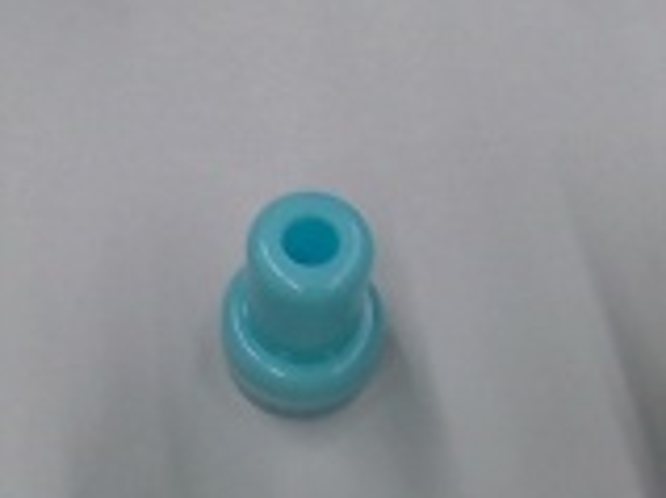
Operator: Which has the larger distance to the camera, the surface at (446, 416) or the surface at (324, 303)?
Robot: the surface at (446, 416)
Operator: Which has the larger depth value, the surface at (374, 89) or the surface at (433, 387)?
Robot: the surface at (374, 89)
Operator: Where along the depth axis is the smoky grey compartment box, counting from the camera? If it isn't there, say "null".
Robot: null
